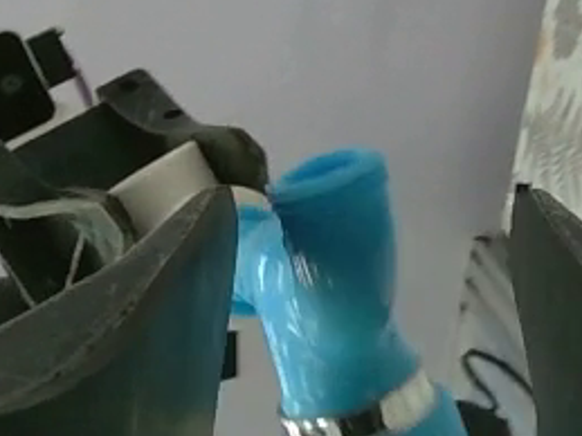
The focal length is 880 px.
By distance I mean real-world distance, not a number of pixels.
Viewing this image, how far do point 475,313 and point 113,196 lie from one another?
683mm

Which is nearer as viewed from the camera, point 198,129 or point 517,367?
point 198,129

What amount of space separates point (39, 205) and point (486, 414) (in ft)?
1.280

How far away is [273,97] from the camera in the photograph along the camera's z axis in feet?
2.603

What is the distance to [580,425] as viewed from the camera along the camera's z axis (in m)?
0.104

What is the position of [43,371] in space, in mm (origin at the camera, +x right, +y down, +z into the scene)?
(-21, 13, 81)

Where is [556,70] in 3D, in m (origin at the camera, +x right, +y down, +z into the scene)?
(0.223, -0.123, 0.714)

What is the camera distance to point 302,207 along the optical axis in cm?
15.9

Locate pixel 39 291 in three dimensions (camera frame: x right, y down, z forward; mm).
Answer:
(-84, 24, 313)

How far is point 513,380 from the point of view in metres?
0.776

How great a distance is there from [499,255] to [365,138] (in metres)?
0.172

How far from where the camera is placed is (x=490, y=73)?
816 millimetres

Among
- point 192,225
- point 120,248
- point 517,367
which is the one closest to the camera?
point 192,225

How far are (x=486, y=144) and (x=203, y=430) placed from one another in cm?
74.8

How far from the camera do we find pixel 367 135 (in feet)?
2.702

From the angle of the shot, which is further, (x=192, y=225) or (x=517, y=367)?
(x=517, y=367)

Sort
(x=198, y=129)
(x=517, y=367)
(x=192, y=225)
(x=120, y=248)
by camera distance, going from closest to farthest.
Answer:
(x=192, y=225) → (x=120, y=248) → (x=198, y=129) → (x=517, y=367)

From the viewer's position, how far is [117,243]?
24.4 cm

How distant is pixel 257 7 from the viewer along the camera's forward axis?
2.500 ft

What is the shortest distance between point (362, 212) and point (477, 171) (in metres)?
0.718

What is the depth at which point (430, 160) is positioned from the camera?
843 millimetres

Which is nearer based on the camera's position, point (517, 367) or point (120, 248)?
point (120, 248)

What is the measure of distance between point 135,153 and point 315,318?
0.605 ft
